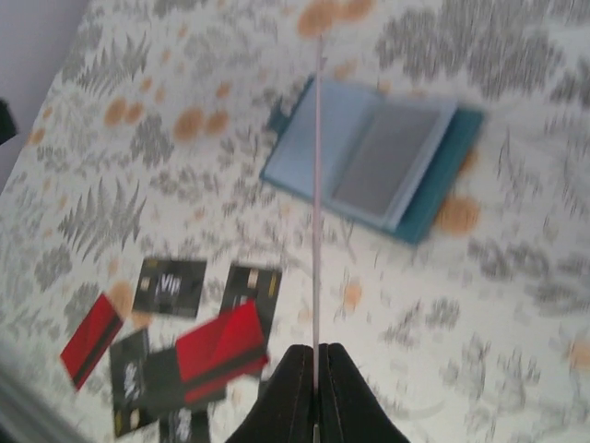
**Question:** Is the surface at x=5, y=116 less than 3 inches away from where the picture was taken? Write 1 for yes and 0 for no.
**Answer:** 0

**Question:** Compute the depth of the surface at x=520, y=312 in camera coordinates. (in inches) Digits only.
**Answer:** 8.7

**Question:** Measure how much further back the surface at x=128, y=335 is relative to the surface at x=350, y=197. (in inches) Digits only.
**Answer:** 3.9

